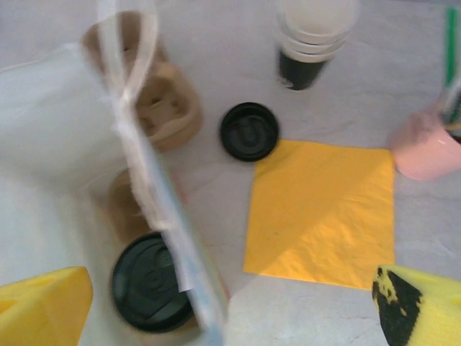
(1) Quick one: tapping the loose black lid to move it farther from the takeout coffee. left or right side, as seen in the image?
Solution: Left.
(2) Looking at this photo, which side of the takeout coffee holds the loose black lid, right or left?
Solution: Right.
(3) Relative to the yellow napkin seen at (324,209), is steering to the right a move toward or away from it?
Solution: Toward.
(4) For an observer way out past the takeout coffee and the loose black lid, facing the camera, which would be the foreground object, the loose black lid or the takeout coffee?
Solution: The loose black lid.
